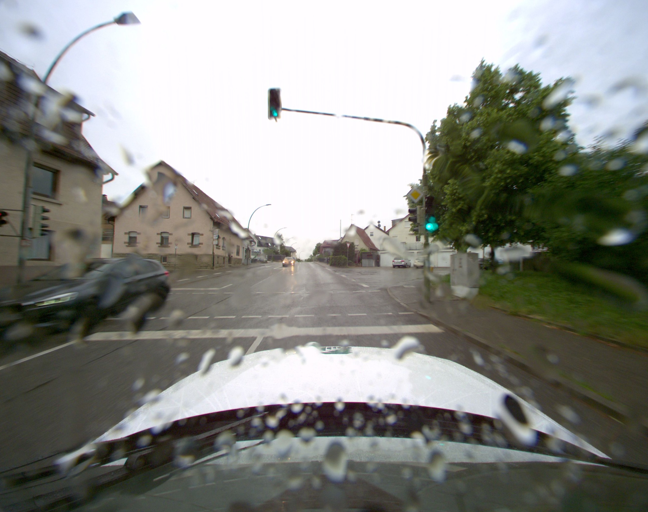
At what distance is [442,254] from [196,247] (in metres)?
32.0

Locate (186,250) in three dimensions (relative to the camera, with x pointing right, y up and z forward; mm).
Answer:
(-15448, 470, 26316)

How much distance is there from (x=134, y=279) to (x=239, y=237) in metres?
31.9

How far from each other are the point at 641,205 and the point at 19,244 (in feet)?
54.8

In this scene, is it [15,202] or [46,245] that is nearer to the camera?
[15,202]

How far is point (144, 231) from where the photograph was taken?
26014mm

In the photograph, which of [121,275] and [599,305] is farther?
[121,275]

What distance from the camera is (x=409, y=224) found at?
42.6m

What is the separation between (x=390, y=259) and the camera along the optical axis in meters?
38.3

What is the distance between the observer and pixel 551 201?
22.6 feet

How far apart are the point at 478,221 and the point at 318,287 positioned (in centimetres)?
748

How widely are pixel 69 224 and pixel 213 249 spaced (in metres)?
16.8

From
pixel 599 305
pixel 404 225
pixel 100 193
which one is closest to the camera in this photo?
pixel 599 305

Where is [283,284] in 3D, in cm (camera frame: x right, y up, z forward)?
(-257, -164, 1369)

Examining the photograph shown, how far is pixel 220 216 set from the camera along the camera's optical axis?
106 ft

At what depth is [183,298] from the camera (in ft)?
29.6

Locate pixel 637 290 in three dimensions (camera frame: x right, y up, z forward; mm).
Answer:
(7864, -912, 6179)

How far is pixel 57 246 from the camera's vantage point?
10008mm

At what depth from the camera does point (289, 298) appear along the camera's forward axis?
896 cm

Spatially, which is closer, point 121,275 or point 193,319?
point 193,319

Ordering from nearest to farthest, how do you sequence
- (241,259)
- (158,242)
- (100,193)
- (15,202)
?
(15,202) → (100,193) → (158,242) → (241,259)

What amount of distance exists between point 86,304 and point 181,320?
2149 mm

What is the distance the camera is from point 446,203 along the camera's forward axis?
34.0 ft
